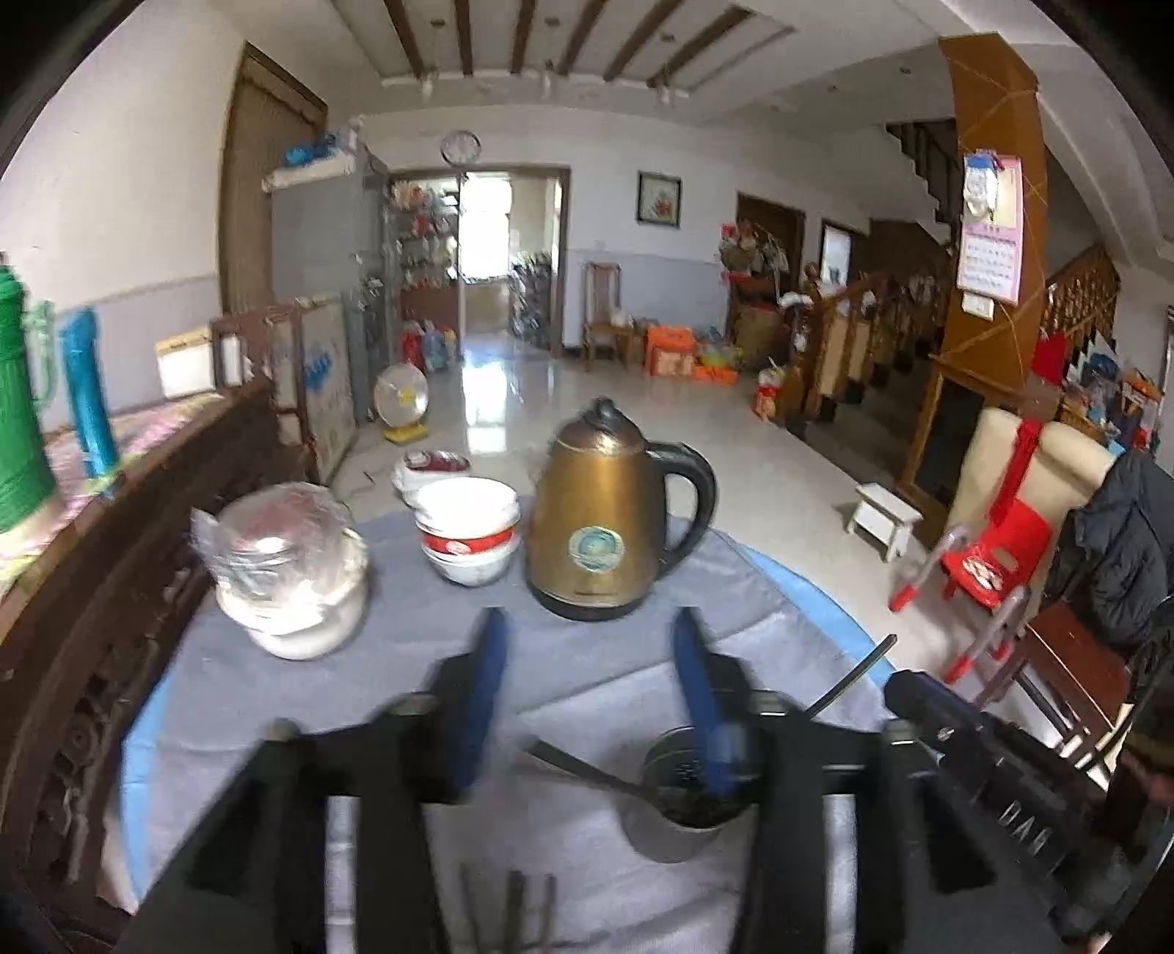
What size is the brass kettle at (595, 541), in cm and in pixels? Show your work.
Real size ≈ 22.4 cm
Opposite edges: (553, 613), (655, 441)
Apparent size = √((655 − 553)² + (613 − 441)²) = 200 px
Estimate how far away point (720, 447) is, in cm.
263.2
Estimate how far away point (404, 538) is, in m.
0.620
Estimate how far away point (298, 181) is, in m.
1.750
